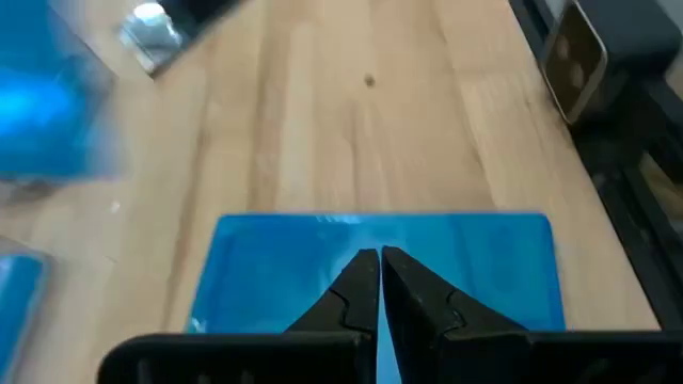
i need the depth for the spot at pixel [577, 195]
~15.7cm
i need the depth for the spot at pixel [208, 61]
~30.0cm
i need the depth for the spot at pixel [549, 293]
~13.8cm
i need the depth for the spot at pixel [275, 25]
~29.5cm
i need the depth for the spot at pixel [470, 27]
~22.6cm
